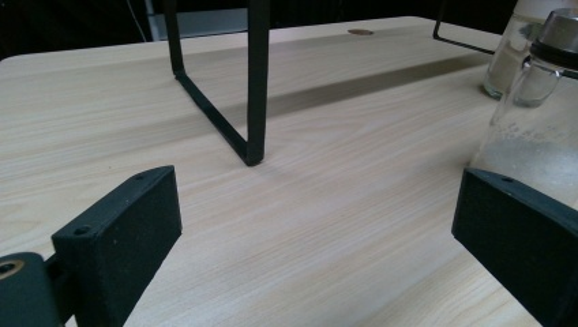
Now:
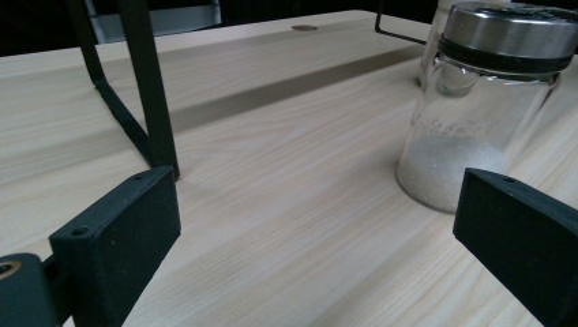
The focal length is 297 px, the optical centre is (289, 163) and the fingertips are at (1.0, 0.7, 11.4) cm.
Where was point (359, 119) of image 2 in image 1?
[422, 120]
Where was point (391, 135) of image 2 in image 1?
[459, 138]
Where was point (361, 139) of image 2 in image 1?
[427, 139]
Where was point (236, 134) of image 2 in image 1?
[307, 126]
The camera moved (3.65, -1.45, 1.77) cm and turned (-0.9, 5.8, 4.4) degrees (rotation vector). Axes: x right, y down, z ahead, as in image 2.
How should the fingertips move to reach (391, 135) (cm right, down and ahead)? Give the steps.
In image 1: (459, 138)
Lens distortion: small
Without the rotation = (459, 138) rotated by (0.9, -5.8, -4.4) degrees = (419, 123)
Parallax in x = 419 − 391 = 28 px
Pixels from centre = 419 − 289 = 130 px
Depth = (focal length × move right − pixels from centre × move ahead) ÷ parallax = (297 × 3.65 − 130 × 1.77) ÷ 28 = (1084.05 − 230.1) ÷ 28 = 853.95 ÷ 28 = 30.5 cm
Right of the camera ≈ 10.6 cm
Down from the camera ≈ -2.9 cm
Offset = (right, down, depth) − fingertips = (10.6, -2.9, 30.5) − (1.0, 0.7, 11.4) = (9.6, -3.6, 19.1) cm
Would the fingertips close on that exact spot? no
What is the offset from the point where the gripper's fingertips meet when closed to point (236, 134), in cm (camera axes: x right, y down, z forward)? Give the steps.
In image 1: (307, 126)
Lens distortion: small
Without the rotation = (307, 126) rotated by (0.9, -5.8, -4.4) degrees = (274, 121)
Parallax in x = 274 − 236 = 38 px
Pixels from centre = 274 − 289 = -15 px
Depth = (focal length × move right − pixels from centre × move ahead) ÷ parallax = (297 × 3.65 − (-15) × 1.77) ÷ 38 = (1084.05 − (-26.55)) ÷ 38 = 1110.6 ÷ 38 = 29.2 cm
Right of the camera = (x − centre x) × depth ÷ focal length = (236 − 289) × 29.2 ÷ 297 = -5.2 cm
Down from the camera = (y − centre y) × depth ÷ focal length = (134 − 163) × 29.2 ÷ 297 = -2.9 cm
Offset = (right, down, depth) − fingertips = (-5.2, -2.9, 29.2) − (1.0, 0.7, 11.4) = (-6.2, -3.6, 17.8) cm
Would the fingertips close on that exact spot? no
